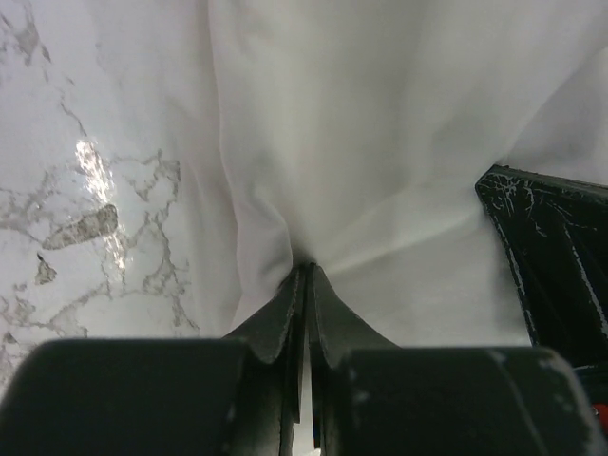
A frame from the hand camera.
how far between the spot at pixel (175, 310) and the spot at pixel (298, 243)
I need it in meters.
About 0.056 m, straight-line.
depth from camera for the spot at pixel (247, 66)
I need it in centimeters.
Approximately 12.4 cm.
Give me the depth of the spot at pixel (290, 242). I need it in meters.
Approximately 0.143 m.
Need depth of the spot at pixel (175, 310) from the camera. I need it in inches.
Estimated at 5.8 in.
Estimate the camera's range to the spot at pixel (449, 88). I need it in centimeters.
Approximately 14.3 cm.
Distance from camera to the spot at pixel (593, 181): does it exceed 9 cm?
yes
